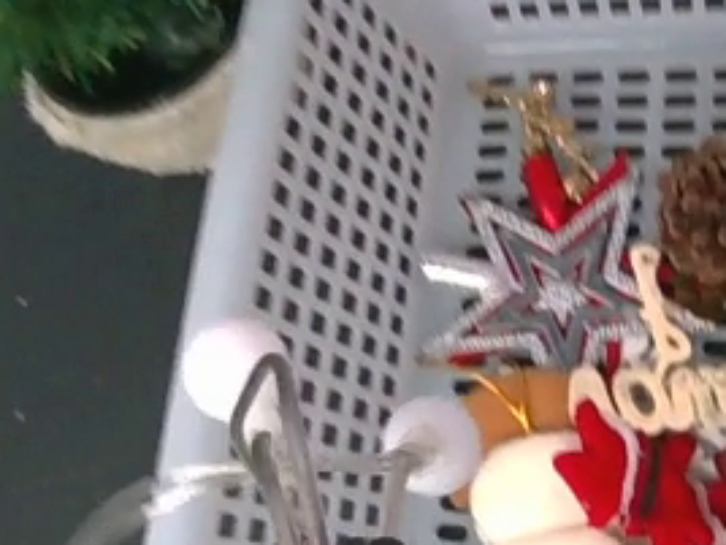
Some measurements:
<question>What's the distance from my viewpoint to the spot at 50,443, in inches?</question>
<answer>16.2 inches.</answer>
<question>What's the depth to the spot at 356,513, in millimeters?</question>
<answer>335 millimeters.</answer>
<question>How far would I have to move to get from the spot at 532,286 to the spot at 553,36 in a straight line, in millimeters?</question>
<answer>94 millimeters.</answer>
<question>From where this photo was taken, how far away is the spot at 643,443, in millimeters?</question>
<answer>314 millimeters.</answer>
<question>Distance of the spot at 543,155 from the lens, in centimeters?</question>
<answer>36.5 centimeters.</answer>
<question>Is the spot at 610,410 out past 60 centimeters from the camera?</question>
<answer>No.</answer>
